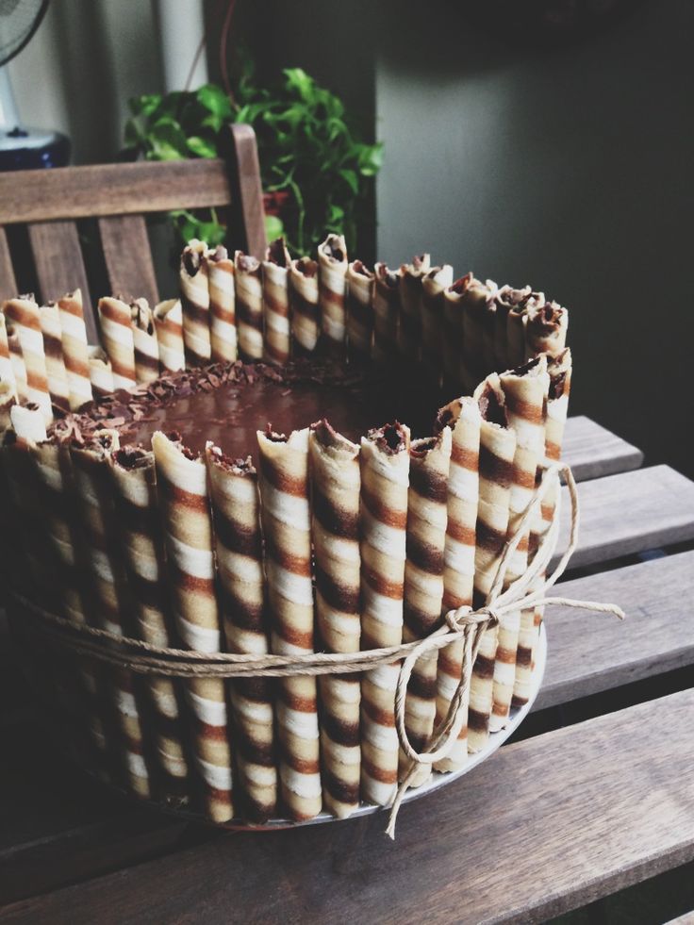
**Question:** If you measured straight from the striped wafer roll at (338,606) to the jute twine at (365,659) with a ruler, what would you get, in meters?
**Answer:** 0.02 meters

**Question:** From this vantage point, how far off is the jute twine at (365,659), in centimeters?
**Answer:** 45 centimeters

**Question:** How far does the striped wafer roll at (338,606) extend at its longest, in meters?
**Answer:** 0.15 meters

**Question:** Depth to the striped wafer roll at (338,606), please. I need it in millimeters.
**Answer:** 452 millimeters

